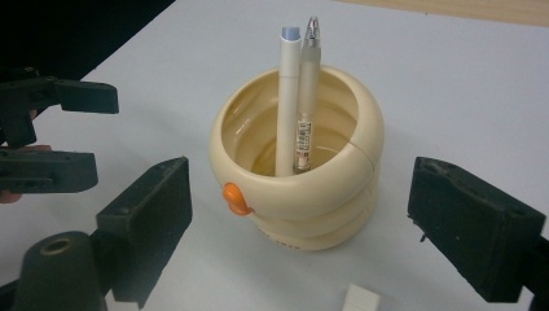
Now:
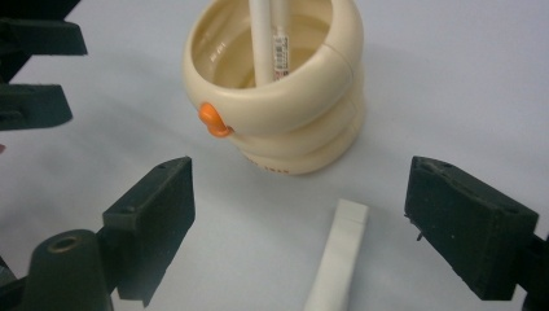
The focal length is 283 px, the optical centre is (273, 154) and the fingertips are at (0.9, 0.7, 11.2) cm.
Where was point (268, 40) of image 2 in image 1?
[293, 124]
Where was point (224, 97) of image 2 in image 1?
[248, 180]
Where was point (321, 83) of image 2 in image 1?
[344, 179]
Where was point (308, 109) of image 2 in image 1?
[329, 201]
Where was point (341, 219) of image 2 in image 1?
[351, 306]
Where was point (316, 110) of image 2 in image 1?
[336, 202]
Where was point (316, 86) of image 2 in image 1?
[339, 181]
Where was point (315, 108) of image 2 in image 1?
[335, 200]
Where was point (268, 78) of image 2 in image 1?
[289, 157]
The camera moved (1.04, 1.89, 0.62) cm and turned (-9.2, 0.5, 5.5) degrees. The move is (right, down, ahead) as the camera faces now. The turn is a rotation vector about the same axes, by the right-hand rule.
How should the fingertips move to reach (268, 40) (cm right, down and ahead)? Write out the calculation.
In image 1: (293, 124)
Lens distortion: small
Corrected for the turn = (293, 124) rotated by (9.2, -0.5, -5.5) degrees = (286, 75)
Parallax in y = 75 - 40 = 35 px
Pixels from centre = 75 - 154 = -79 px
Depth = (focal length · move down - pixels from centre · move ahead) / parallax = (283 · 1.89 - (-79) · 0.62) / 35 = (534.87 - (-48.98)) / 35 = 583.85 / 35 = 16.7 cm
Right of the camera = (x - centre x) · depth / focal length = (268 - 273) · 16.7 / 283 = -0.3 cm
Down from the camera = (y - centre y) · depth / focal length = (40 - 154) · 16.7 / 283 = -6.7 cm
From the fingertips = (right, down, depth) - fingertips = (-0.3, -6.7, 16.7) - (0.9, 0.7, 11.2) = (-1.2, -7.4, 5.5) cm
Between the fingers? no
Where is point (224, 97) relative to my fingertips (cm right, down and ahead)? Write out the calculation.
In image 1: (248, 180)
Lens distortion: small
Corrected for the turn = (248, 180) rotated by (9.2, -0.5, -5.5) degrees = (246, 137)
Parallax in y = 137 - 97 = 40 px
Pixels from centre = 137 - 154 = -17 px
Depth = (focal length · move down - pixels from centre · move ahead) / parallax = (283 · 1.89 - (-17) · 0.62) / 40 = (534.87 - (-10.54)) / 40 = 545.41 / 40 = 13.6 cm
Right of the camera = (x - centre x) · depth / focal length = (224 - 273) · 13.6 / 283 = -2.4 cm
Down from the camera = (y - centre y) · depth / focal length = (97 - 154) · 13.6 / 283 = -2.7 cm
From the fingertips = (right, down, depth) - fingertips = (-2.4, -2.7, 13.6) - (0.9, 0.7, 11.2) = (-3.3, -3.4, 2.4) cm
Between the fingers? no
